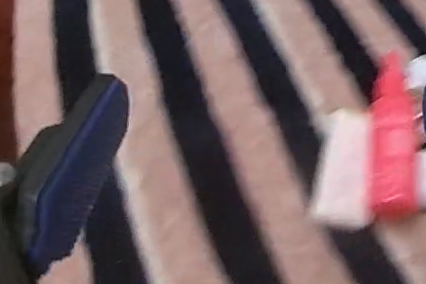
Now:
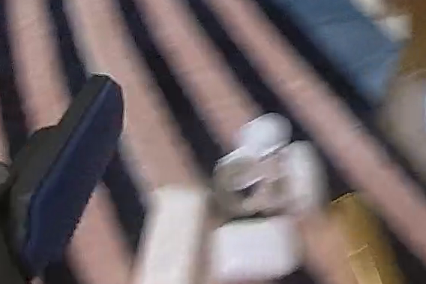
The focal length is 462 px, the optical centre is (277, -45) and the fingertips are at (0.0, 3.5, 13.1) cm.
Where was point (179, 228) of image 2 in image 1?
[358, 150]
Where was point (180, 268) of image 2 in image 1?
[363, 190]
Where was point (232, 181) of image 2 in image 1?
[409, 109]
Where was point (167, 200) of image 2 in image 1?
[342, 124]
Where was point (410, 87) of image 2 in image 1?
out of view
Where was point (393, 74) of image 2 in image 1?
out of view
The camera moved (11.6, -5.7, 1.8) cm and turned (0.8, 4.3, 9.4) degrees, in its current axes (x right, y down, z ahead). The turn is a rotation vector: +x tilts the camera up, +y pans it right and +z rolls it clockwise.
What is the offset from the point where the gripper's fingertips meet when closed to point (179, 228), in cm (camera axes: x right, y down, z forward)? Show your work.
Same point in image 1: (358, 150)
Lens distortion: too large to triangulate
Depth by eye ≈ 26.0 cm
Right of the camera ≈ -6.4 cm
Down from the camera ≈ 17.9 cm
Offset = (right, down, depth) − fingertips = (-6.4, 17.9, 26.0) − (0.0, 3.5, 13.1) = (-6.4, 14.4, 12.9) cm
Between the fingers? no
